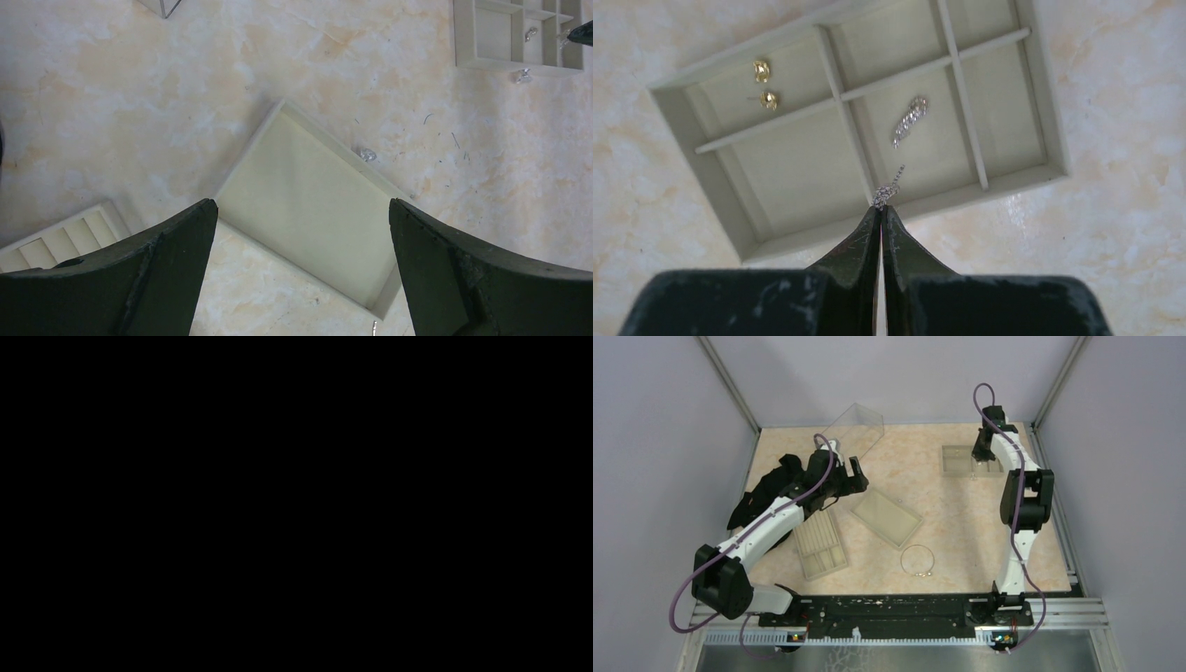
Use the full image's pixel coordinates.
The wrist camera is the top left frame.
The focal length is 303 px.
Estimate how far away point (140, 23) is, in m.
0.27
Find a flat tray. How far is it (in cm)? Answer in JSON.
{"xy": [307, 189], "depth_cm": 32.3}
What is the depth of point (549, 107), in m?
0.47
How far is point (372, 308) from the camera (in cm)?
34.2
